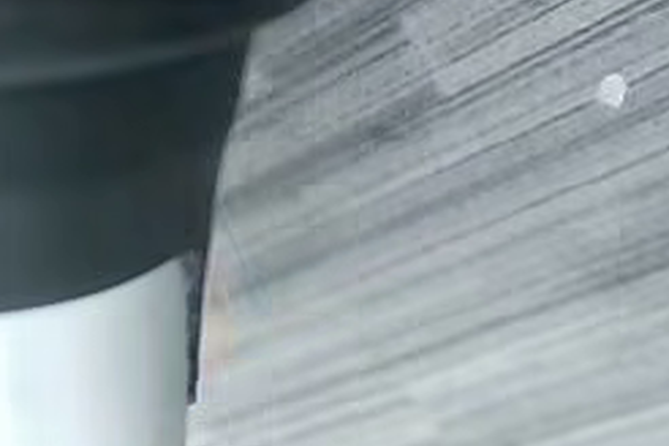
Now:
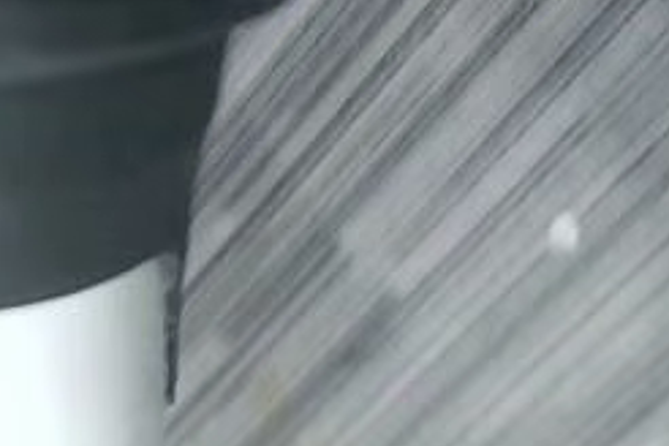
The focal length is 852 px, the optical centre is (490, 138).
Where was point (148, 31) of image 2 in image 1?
on the gripper
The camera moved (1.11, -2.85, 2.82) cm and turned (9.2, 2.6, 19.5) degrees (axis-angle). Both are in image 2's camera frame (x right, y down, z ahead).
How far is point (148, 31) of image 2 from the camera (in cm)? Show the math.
In image 1: it moves with the camera, so can't triangulate
Estimated depth ≈ 6.2 cm
